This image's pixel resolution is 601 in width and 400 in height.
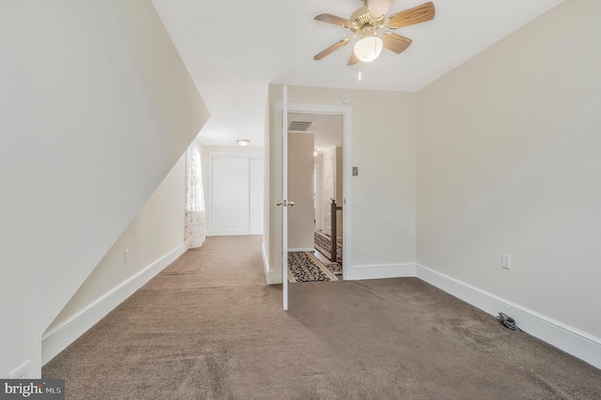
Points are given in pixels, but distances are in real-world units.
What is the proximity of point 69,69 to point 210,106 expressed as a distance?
9.22 feet

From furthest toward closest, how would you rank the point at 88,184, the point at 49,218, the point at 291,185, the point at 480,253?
the point at 291,185, the point at 480,253, the point at 88,184, the point at 49,218

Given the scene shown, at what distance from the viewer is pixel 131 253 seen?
2.57 m

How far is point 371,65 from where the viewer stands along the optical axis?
2492 millimetres

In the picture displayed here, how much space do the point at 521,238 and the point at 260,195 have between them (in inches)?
224

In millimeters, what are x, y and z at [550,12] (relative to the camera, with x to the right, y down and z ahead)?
(1805, -1351, 1744)

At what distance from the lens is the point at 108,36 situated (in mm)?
1248

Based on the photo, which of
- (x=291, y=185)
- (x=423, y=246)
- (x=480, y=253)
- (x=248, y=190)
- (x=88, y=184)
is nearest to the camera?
(x=88, y=184)

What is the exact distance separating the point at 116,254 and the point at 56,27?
1.94 metres

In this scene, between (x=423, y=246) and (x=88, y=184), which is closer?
(x=88, y=184)

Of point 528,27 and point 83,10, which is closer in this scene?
point 83,10

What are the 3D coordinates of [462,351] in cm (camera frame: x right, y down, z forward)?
(109, 103, 163)

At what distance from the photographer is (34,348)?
1129 mm

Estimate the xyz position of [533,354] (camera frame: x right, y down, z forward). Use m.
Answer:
(1.56, 1.03, 1.62)

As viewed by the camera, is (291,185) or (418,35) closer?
(418,35)

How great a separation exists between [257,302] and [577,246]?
2.51m

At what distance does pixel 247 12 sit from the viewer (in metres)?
1.78

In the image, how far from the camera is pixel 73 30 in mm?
1024

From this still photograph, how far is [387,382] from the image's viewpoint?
1360 mm

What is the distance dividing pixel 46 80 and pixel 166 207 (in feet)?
9.66

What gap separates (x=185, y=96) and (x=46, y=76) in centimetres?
180

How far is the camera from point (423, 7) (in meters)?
1.49

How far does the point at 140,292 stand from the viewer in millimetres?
2615
